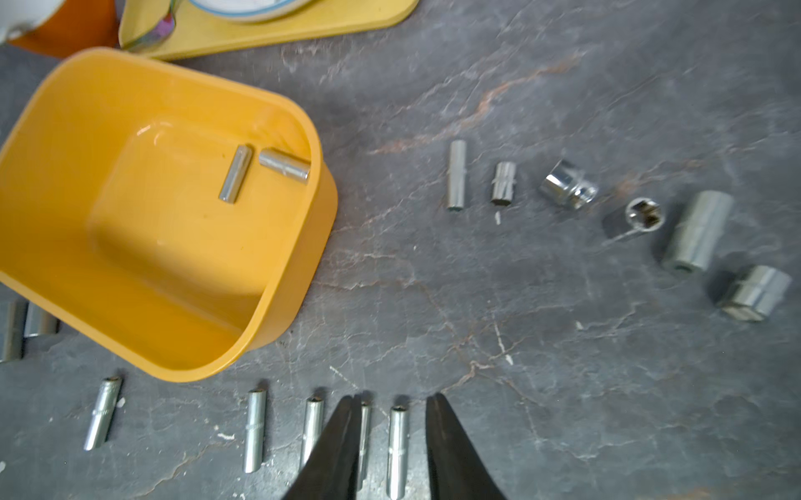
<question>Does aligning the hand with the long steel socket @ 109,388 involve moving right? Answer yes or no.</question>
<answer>no</answer>
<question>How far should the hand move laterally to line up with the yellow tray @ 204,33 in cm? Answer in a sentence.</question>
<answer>With respect to the gripper tips, the lateral displacement of the yellow tray @ 204,33 is 19.0 cm left.</answer>
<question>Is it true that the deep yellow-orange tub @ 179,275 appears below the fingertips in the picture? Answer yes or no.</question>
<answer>No.</answer>
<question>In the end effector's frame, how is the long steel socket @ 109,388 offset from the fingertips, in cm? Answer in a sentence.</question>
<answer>Measured from the fingertips in the gripper frame, the long steel socket @ 109,388 lies 21.9 cm left, 9.8 cm down and 8.4 cm forward.</answer>
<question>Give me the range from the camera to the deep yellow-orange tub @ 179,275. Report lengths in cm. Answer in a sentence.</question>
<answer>As far as I can tell, the deep yellow-orange tub is 23.0 cm from the camera.</answer>
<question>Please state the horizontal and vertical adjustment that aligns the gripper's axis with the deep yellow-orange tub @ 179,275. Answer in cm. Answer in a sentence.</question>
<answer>To line the gripper up with the deep yellow-orange tub @ 179,275 in its own frame, it should move 17.7 cm left and 3.3 cm down.</answer>
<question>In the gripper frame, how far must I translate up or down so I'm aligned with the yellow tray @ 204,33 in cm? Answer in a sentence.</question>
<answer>The up/down move of the end effector in its own frame that lines it up with the yellow tray @ 204,33 is 14.3 cm up.</answer>
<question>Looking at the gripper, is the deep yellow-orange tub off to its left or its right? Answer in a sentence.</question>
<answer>To reach the deep yellow-orange tub, the hand has to go left.</answer>
